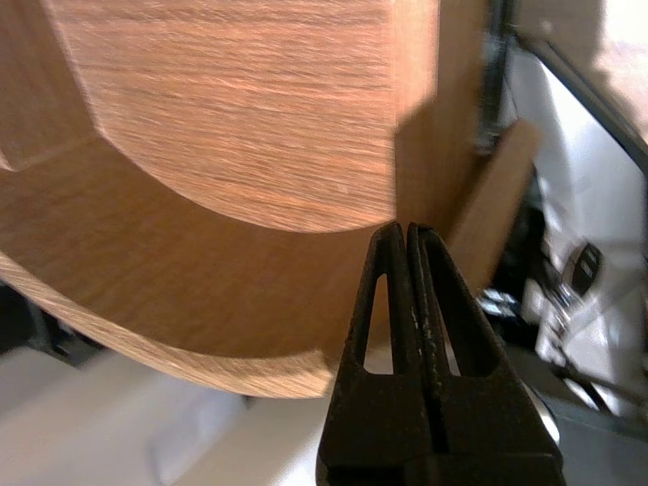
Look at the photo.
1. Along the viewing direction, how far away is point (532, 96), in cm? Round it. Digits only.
40
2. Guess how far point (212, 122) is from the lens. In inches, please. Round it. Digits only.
10
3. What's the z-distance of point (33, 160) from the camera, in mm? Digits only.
286
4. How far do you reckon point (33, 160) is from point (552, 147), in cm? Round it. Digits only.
43
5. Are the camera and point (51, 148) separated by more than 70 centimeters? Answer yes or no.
no
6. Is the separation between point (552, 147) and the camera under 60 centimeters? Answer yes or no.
yes
